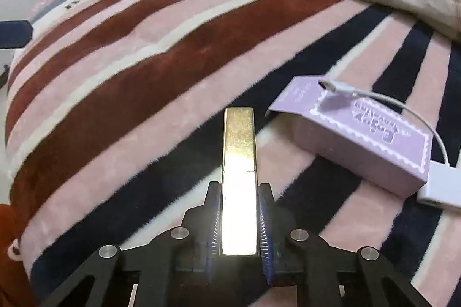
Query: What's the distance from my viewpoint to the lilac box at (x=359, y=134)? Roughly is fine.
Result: 11 cm
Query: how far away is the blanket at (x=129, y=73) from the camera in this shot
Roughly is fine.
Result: 20 cm
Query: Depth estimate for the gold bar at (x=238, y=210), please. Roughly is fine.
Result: 11 cm
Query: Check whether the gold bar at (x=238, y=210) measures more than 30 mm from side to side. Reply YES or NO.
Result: NO
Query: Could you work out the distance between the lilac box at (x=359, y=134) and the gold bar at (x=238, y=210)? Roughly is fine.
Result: 7 cm
